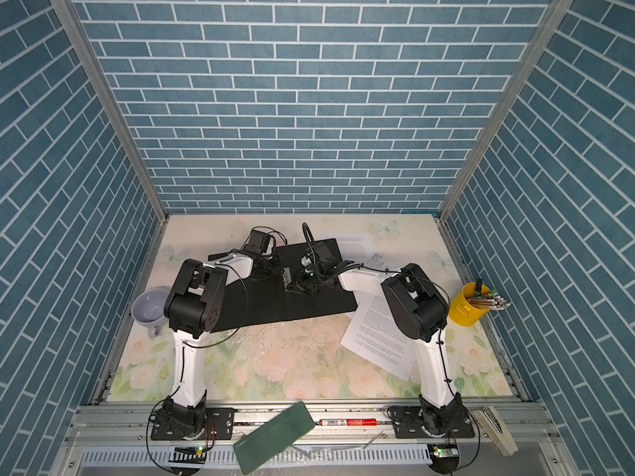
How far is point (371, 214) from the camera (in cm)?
128.7
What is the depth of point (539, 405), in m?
0.790
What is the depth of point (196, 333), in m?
0.572
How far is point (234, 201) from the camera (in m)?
1.237
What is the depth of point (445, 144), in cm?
103.7
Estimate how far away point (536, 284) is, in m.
0.798
